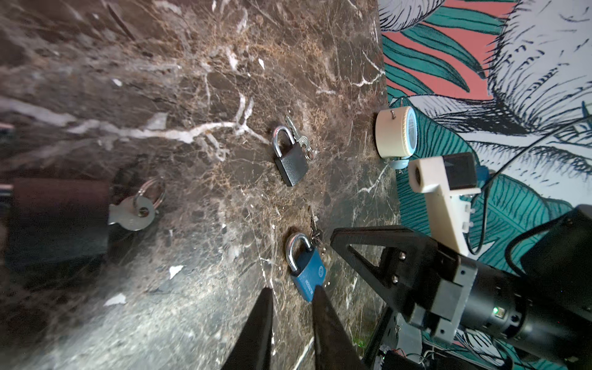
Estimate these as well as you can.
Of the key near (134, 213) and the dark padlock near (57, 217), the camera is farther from the key.
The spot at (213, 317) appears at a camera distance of 14.3 centimetres.
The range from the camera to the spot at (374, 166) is 37.5 centimetres.
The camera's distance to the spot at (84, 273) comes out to 9.7 centimetres.
